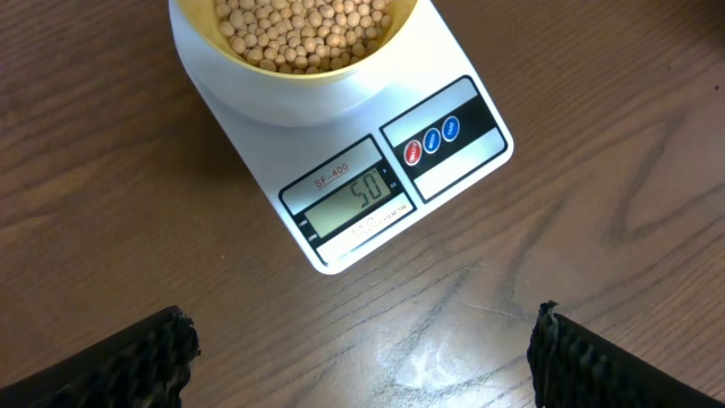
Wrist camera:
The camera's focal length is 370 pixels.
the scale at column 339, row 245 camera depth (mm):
224
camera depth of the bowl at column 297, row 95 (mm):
199
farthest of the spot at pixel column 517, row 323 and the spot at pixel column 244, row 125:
spot at pixel column 517, row 323
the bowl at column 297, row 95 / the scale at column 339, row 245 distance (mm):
90
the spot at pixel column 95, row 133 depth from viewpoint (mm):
231
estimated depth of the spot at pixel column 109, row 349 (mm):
71
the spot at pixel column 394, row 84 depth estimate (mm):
224
